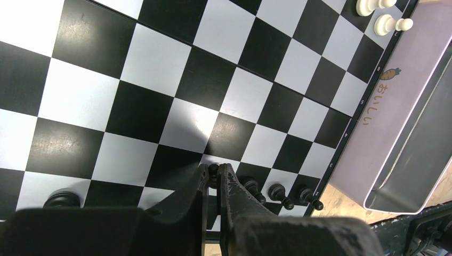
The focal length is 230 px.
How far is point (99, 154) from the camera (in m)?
0.134
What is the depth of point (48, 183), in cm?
12.8
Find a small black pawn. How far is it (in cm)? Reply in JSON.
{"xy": [276, 190], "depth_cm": 19.3}
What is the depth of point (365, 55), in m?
0.191
